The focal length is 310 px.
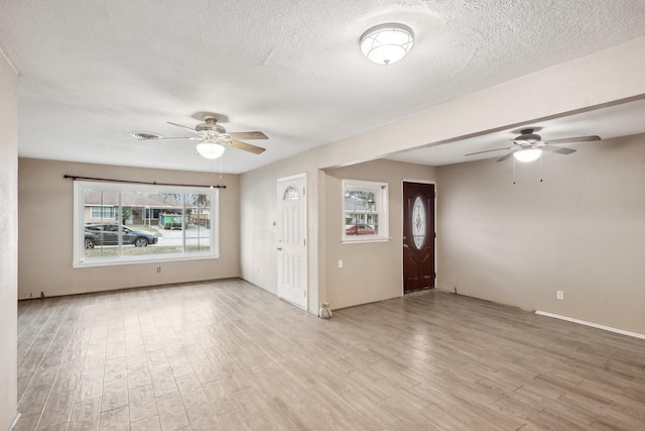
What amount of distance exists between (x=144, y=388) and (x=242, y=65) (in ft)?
9.23

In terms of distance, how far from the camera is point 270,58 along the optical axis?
2055 mm

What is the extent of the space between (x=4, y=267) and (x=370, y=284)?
457 centimetres

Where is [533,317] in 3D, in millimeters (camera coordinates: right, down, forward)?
(3164, 1525, 4652)

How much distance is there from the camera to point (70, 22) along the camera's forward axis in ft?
5.48

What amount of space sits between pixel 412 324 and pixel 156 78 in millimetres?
4094

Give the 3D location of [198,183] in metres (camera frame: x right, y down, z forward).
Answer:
(-2.84, -0.74, 7.08)

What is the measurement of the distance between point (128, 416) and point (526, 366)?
359 centimetres

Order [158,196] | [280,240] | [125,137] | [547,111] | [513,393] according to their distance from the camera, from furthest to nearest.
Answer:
[158,196] → [280,240] → [125,137] → [513,393] → [547,111]

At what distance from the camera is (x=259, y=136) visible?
2.94m

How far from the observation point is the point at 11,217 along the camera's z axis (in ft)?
7.03

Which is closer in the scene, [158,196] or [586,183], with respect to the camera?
[586,183]

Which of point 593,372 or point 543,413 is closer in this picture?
point 543,413

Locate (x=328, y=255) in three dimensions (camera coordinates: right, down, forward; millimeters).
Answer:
(88, 644, 4957)

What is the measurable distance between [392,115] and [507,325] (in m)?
3.33

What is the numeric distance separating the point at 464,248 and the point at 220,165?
507 cm

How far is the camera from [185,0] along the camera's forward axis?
4.91 feet

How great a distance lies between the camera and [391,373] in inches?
117

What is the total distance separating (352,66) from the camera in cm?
217

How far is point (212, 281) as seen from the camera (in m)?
7.11

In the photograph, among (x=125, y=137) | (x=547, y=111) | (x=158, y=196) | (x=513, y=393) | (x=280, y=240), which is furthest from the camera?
(x=158, y=196)

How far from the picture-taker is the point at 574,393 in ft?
8.68

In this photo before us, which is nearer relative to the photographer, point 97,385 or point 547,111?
point 547,111
